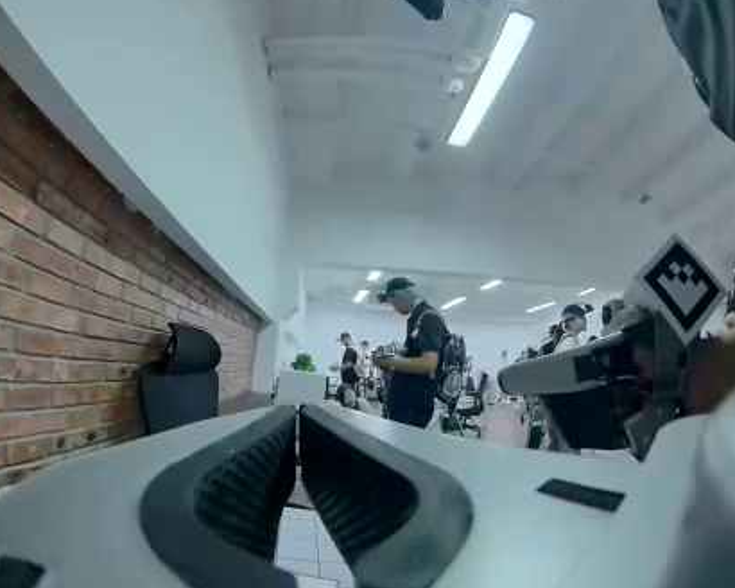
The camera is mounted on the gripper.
Where in the image can you see a long white ceiling strip lamp? Answer: [490, 79]
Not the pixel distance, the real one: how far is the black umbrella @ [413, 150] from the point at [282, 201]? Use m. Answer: not visible
